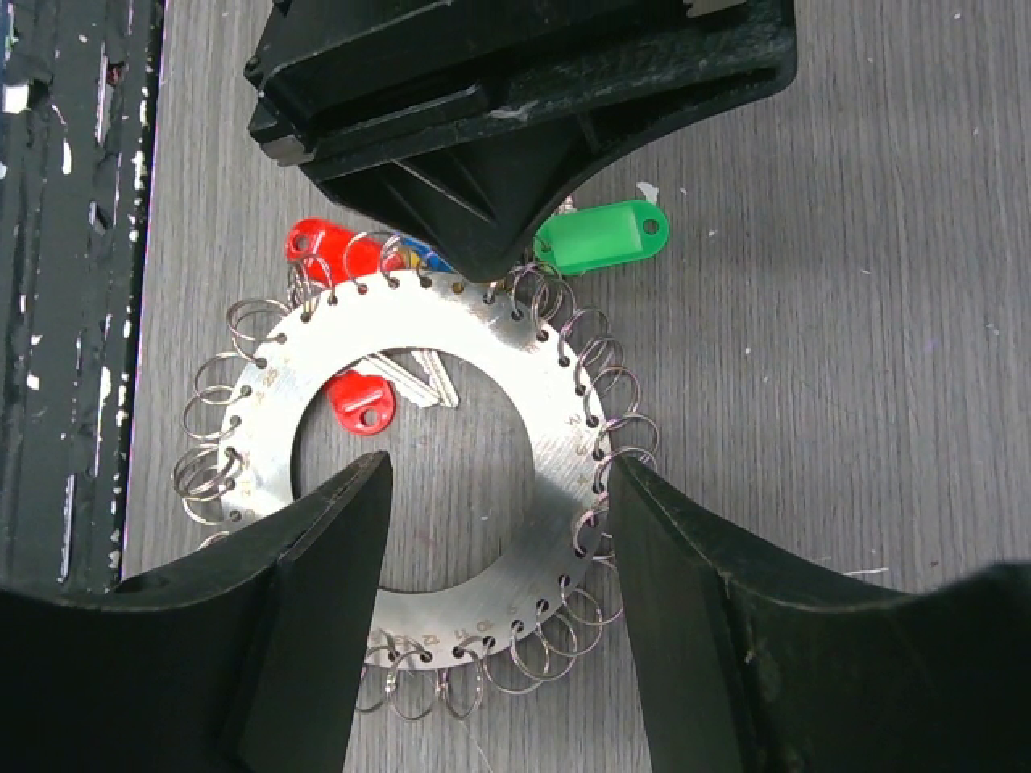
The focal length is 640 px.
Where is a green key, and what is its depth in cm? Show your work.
Pixel: (614, 234)
Opposite edges: (535, 251), (667, 223)
Size in the image = sqrt((667 - 535)**2 + (251 - 223)**2) = 135 px
True size ~ 4.9 cm
Depth = focal length * true size / size in the image = 640 * 4.9 / 135 = 23.2 cm
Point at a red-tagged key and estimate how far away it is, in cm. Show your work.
Pixel: (363, 401)
Opposite edges: (331, 404), (395, 404)
Size in the image = 395 - 331 = 64 px
True size ~ 2.3 cm
Depth = focal length * true size / size in the image = 640 * 2.3 / 64 = 23.0 cm
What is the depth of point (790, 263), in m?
0.227
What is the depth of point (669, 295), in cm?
22.9
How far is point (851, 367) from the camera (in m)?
0.223
